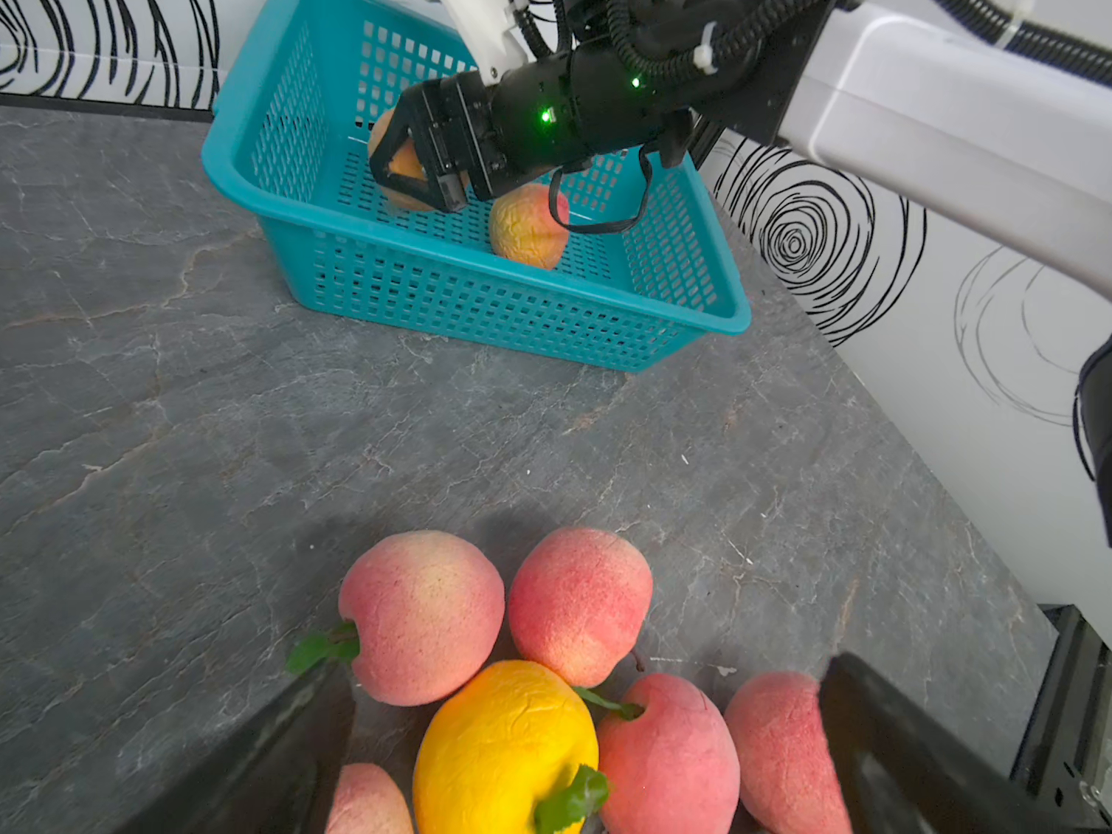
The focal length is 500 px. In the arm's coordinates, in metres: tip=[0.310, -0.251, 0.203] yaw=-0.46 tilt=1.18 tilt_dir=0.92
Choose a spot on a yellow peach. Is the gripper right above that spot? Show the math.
Yellow peach: pixel (505, 746)
Spot straight below the gripper: (425, 750)
Gap right in the image ≈ 0.027 m
Gap up in the image ≈ 0.001 m
Image right, in the arm's axes = (cos(yaw), sin(yaw)) = (cos(-0.46), sin(-0.46)) = (0.896, -0.444)
Image up, in the arm's axes = (-sin(yaw), cos(yaw)) = (0.444, 0.896)
Move = gap right × image right + gap up × image up = 0.027 × (0.896, -0.444) + 0.001 × (0.444, 0.896) = (0.025, -0.011) m
Goal = tip + move = (0.310, -0.251) + (0.025, -0.011) = (0.335, -0.262) m
Length of the move = √(0.025² + (-0.011)²) = 0.027 m
Lined up (within 0.02 m)? 0.027 ≥ 0.02, so no
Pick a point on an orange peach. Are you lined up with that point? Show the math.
Orange peach: pixel (405, 170)
Spot straight below the gripper: (425, 750)
Gap right in the image ≈ -0.082 m
Gap up in the image ≈ 0.307 m
Image right, in the arm's axes = (cos(yaw), sin(yaw)) = (cos(-0.46), sin(-0.46)) = (0.896, -0.444)
Image up, in the arm's axes = (-sin(yaw), cos(yaw)) = (0.444, 0.896)
Move = gap right × image right + gap up × image up = -0.082 × (0.896, -0.444) + 0.307 × (0.444, 0.896) = (0.063, 0.311) m
Goal = tip + move = (0.310, -0.251) + (0.063, 0.311) = (0.373, 0.060) m
Length of the move = √(0.063² + 0.311²) = 0.317 m
Lined up (within 0.02 m)? 0.317 ≥ 0.02, so no
